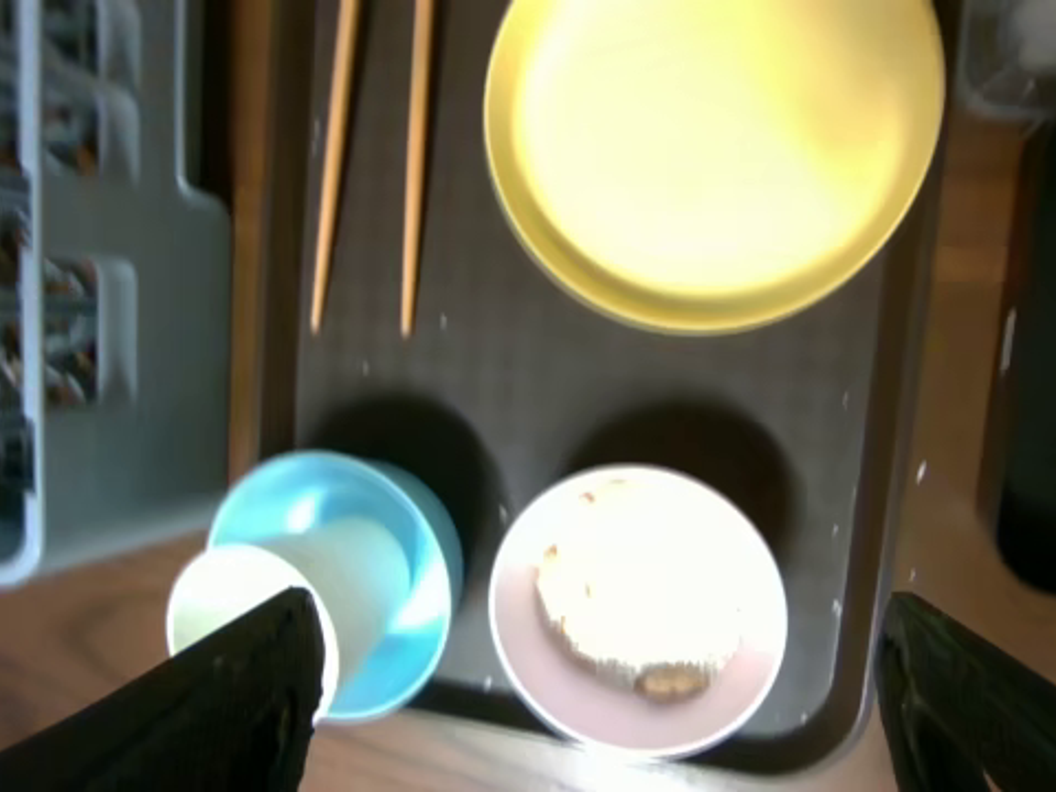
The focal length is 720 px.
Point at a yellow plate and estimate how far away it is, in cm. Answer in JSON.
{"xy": [711, 128], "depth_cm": 30.5}
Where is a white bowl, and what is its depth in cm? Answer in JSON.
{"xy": [599, 713], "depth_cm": 30.4}
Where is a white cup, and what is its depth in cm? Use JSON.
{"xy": [339, 559], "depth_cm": 29.4}
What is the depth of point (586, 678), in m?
0.318
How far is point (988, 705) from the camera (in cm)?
6.9
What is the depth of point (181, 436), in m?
0.342
